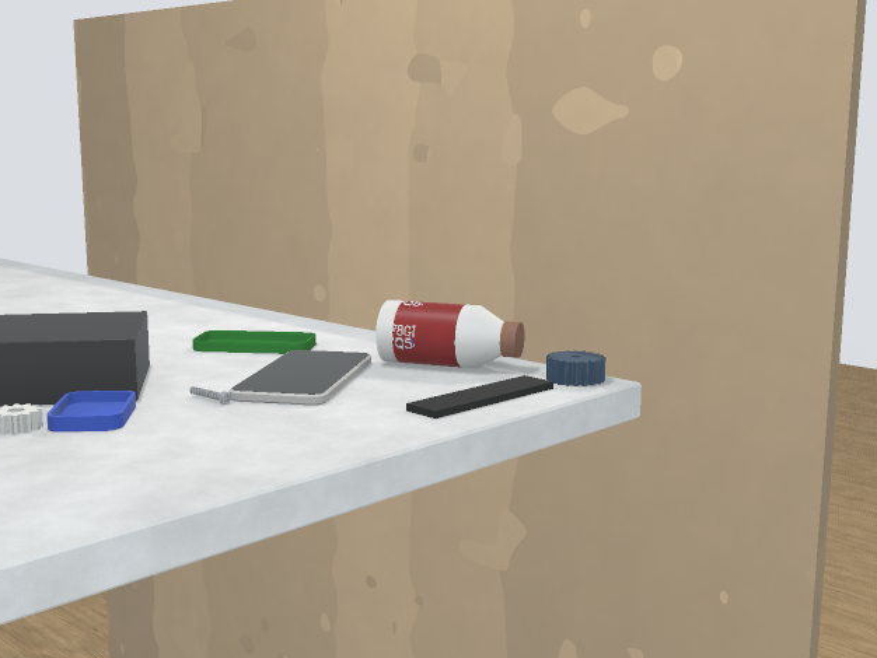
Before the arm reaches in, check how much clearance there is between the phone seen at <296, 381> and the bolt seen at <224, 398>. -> 4 millimeters
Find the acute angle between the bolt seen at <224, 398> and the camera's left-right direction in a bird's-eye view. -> 39°
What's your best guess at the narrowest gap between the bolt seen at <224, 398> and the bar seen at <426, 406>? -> 131 millimeters
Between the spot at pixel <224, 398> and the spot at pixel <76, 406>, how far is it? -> 106 millimeters
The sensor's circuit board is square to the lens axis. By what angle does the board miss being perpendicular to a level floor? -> 11°
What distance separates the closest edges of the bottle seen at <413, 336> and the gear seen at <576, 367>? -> 27 millimeters
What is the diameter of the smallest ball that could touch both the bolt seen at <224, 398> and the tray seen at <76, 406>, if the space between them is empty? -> 44 millimeters
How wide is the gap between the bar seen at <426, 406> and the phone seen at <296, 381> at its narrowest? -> 63 millimeters
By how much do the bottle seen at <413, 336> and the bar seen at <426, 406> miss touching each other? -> 31 millimeters
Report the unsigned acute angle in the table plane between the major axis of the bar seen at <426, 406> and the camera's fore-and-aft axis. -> 45°
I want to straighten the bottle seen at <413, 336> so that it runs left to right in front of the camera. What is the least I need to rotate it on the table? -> 20°
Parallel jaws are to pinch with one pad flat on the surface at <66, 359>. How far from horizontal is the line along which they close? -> 0°
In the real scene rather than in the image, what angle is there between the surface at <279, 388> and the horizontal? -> 2°
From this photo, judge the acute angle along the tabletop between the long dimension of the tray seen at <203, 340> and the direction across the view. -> 6°
